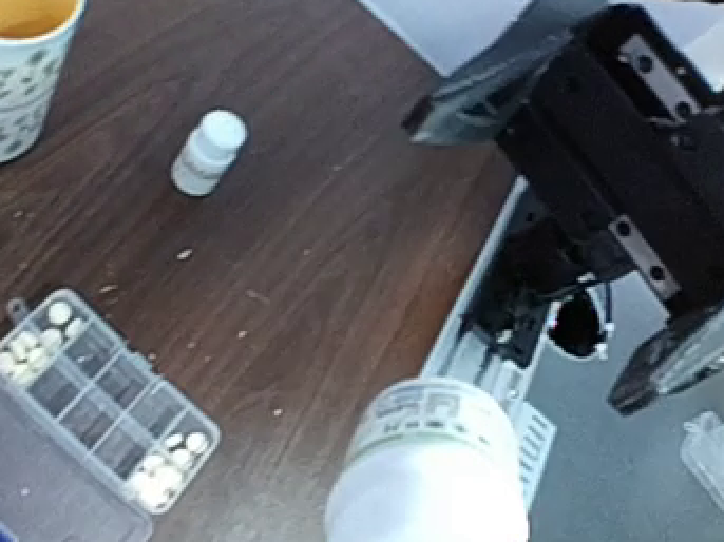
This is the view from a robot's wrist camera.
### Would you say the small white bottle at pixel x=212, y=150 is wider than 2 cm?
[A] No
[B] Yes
[B]

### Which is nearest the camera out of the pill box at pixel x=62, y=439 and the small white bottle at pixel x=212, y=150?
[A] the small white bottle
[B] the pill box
[B]

